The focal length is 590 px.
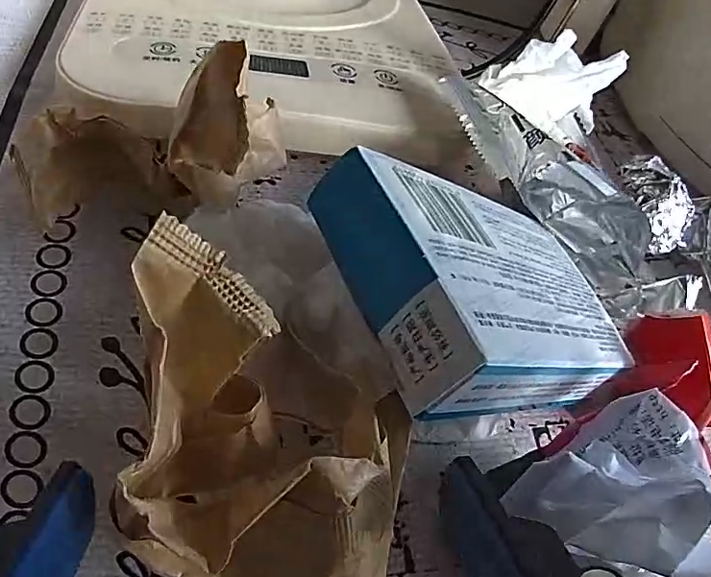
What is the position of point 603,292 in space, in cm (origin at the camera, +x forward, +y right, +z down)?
(22.0, 9.9, 0.1)

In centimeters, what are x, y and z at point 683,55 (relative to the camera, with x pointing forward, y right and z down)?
(29.2, 19.9, -13.7)

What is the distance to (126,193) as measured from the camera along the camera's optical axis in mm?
183

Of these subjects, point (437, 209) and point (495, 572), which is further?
point (437, 209)

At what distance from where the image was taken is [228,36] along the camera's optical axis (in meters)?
0.22

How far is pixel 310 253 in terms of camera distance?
0.524 ft

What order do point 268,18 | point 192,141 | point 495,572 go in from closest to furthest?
point 495,572, point 192,141, point 268,18

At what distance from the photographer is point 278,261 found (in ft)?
0.52

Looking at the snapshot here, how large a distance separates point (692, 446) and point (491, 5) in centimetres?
36.1

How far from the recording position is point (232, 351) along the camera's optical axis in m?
0.11

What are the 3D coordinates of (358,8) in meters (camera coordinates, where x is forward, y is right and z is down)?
(0.274, 0.006, -0.141)

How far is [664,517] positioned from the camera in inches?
4.01

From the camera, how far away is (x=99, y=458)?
0.13 metres

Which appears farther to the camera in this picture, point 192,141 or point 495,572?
point 192,141

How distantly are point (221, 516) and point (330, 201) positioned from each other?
3.09 inches

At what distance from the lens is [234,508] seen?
0.10m

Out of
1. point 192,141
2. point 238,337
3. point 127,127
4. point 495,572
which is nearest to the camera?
point 495,572

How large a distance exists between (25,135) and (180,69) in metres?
0.06

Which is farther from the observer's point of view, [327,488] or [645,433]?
[645,433]

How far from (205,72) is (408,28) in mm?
178

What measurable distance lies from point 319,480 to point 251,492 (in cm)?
1.2

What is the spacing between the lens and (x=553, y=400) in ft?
0.54

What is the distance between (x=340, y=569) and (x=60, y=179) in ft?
0.45
